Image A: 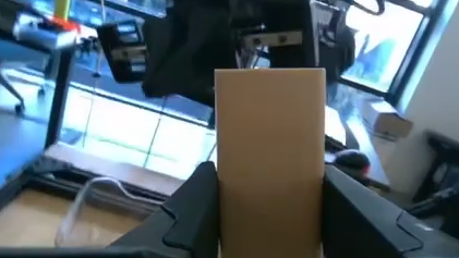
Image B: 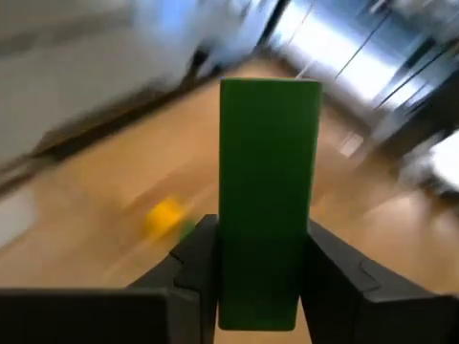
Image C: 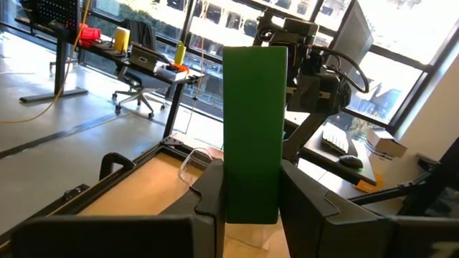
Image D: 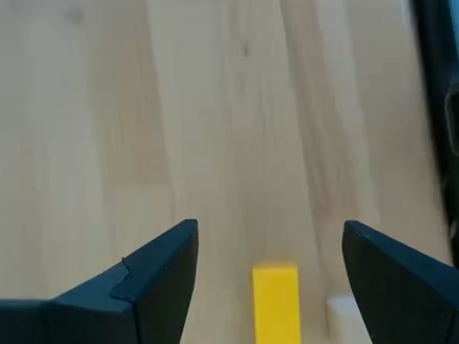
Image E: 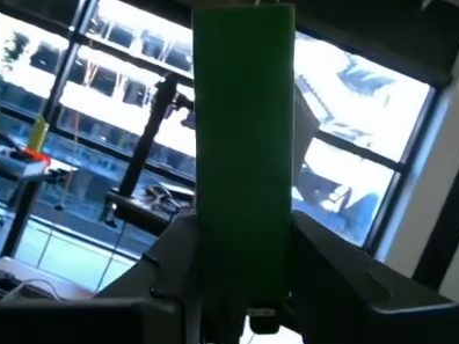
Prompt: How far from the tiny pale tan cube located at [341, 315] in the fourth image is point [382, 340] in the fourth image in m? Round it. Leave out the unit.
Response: 0.2

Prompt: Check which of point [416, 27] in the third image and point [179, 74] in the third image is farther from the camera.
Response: point [416, 27] in the third image

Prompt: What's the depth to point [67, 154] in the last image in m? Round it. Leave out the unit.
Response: 3.3

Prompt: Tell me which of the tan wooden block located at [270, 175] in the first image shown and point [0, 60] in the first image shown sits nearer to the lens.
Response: tan wooden block located at [270, 175] in the first image shown

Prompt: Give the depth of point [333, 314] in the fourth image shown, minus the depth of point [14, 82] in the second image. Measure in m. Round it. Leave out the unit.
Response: -1.2

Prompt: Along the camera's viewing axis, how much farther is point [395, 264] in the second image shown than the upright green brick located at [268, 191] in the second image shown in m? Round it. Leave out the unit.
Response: 0.4

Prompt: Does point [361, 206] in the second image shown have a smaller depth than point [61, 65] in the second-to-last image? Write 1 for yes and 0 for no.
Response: 0

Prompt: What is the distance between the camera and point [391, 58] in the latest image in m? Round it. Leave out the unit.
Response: 3.3

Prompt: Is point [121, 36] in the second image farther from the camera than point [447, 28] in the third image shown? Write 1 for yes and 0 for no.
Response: 0

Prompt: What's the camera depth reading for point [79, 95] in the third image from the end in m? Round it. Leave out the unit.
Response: 2.9

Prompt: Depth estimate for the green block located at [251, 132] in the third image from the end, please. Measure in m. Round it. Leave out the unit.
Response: 0.1

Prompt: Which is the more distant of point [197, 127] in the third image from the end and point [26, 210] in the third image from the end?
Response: point [197, 127] in the third image from the end

